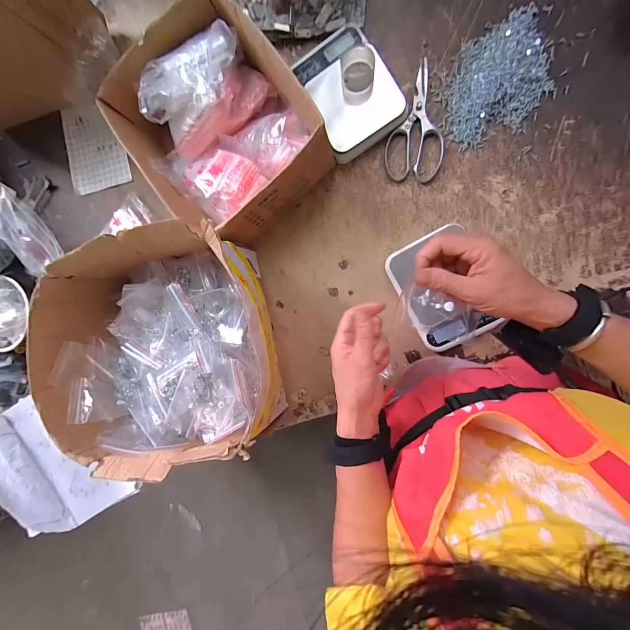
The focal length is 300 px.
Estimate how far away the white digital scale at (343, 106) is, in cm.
53.3
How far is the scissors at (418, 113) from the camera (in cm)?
52.2
